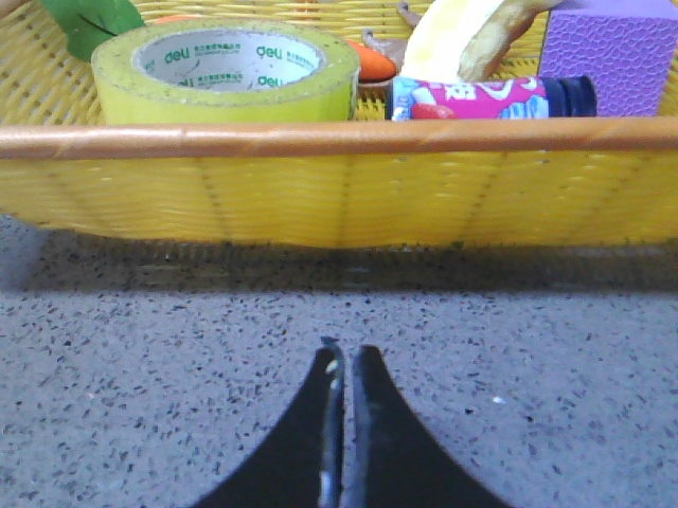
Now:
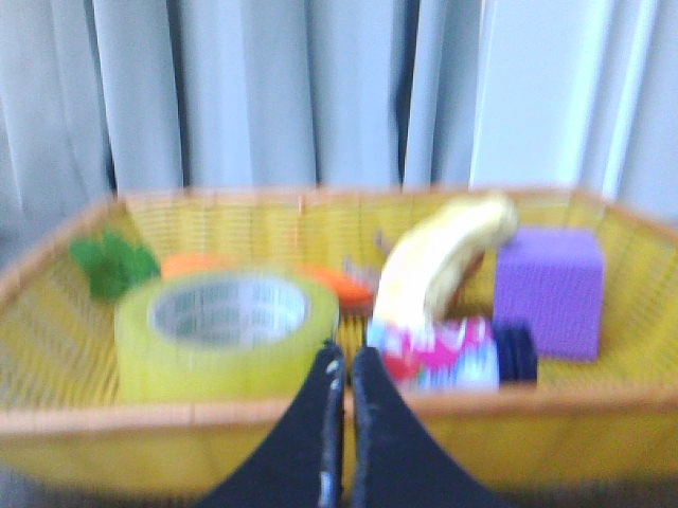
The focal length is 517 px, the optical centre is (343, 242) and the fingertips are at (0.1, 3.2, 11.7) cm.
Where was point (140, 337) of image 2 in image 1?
[122, 73]
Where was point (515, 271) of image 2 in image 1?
[574, 24]
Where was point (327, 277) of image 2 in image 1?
[345, 39]
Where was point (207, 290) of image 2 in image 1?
[202, 41]
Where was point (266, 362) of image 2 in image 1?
[274, 101]
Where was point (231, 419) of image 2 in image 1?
[231, 137]
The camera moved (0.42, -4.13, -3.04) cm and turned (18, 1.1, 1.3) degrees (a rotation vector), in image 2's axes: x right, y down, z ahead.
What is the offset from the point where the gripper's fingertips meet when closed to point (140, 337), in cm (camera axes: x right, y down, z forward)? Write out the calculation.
In image 1: (122, 73)
Lens distortion: small
With the camera's turn undone = (122, 73) rotated by (-18, -1.1, -1.3) degrees = (119, 245)
Disparity in y = 245 − 337 = -92 px
Pixels from centre = 245 − 242 = 3 px
Depth = (focal length × move down − pixels from centre × move ahead) ÷ disparity = (517 × (-4.13) − 3 × (-3.04)) ÷ (-92) = (-2135.21 − (-9.12)) ÷ (-92) = -2126.09 ÷ (-92) = 23.1 cm
Right of the camera = (x − centre x) × depth ÷ focal length = (140 − 343) × 23.1 ÷ 517 = -9.1 cm
Down from the camera = (y − centre y) × depth ÷ focal length = (337 − 242) × 23.1 ÷ 517 = 4.2 cm
From the fingertips = (right, down, depth) − fingertips = (-9.1, 4.2, 23.1) − (0.1, 3.2, 11.7) = (-9.2, 1.0, 11.4) cm
Between the fingers? no
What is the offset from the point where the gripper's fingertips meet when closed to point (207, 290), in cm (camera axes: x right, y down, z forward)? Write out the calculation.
In image 1: (202, 41)
Lens distortion: small
With the camera's turn undone = (202, 41) rotated by (-18, -1.1, -1.3) degrees = (198, 215)
Disparity in y = 215 − 290 = -75 px
Pixels from centre = 215 − 242 = -27 px
Depth = (focal length × move down − pixels from centre × move ahead) ÷ disparity = (517 × (-4.13) − (-27) × (-3.04)) ÷ (-75) = (-2135.21 − 82.08) ÷ (-75) = -2217.29 ÷ (-75) = 29.6 cm
Right of the camera = (x − centre x) × depth ÷ focal length = (207 − 343) × 29.6 ÷ 517 = -7.8 cm
Down from the camera = (y − centre y) × depth ÷ focal length = (290 − 242) × 29.6 ÷ 517 = 2.7 cm
From the fingertips = (right, down, depth) − fingertips = (-7.8, 2.7, 29.6) − (0.1, 3.2, 11.7) = (-7.9, -0.5, 17.9) cm
Between the fingers? no
